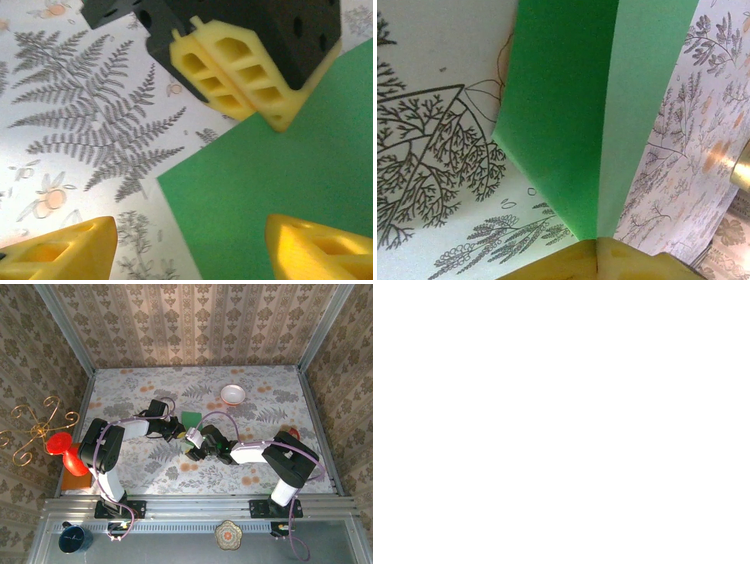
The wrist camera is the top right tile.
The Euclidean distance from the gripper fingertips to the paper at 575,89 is 51 millimeters.
